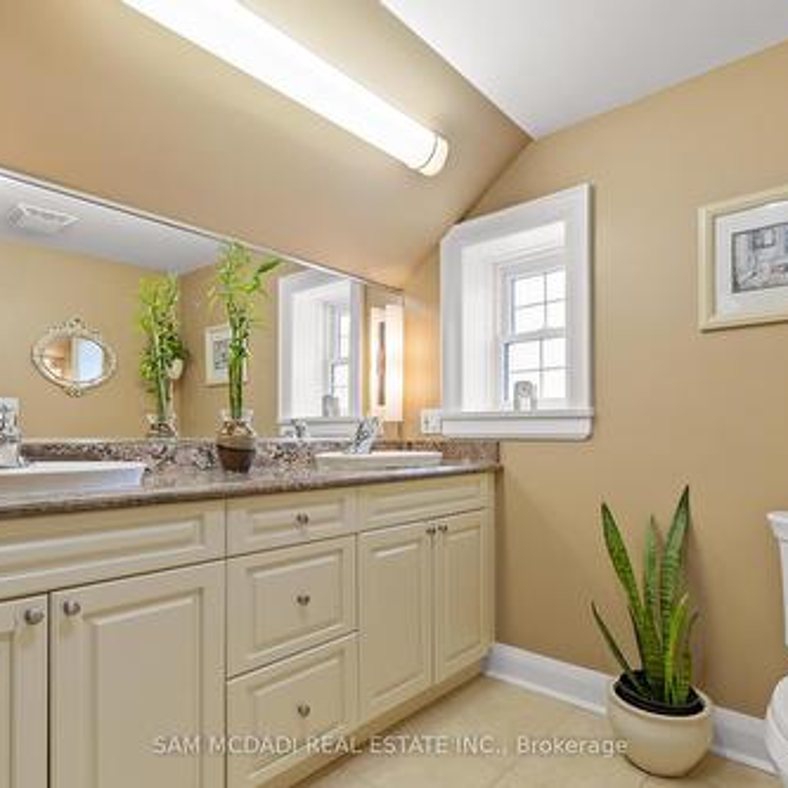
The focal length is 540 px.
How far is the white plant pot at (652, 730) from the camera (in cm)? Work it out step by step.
Edge pixels: (611, 727), (714, 727)
Actual size ~ 28.9 cm
Size in pixels = 714 - 611 = 103 px
Distance = focal length * actual size / size in pixels = 540 * 28.9 / 103 = 151.5 cm
